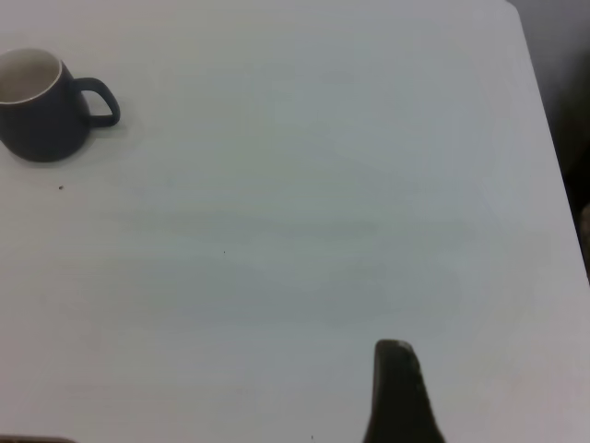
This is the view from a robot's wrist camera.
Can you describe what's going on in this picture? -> A dark grey mug with a lighter interior sits near the top left of a mostly empty, pale tabletop dotted with a few tiny dark specks. A black finger-like part, probably the gripper's, pokes in from the bottom edge. Beyond the table's right edge the background is dark.
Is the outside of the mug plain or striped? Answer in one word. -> Plain
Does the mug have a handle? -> Yes, the mug has a handle on its right side.
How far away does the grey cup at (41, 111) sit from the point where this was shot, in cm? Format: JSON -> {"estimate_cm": 53.1}
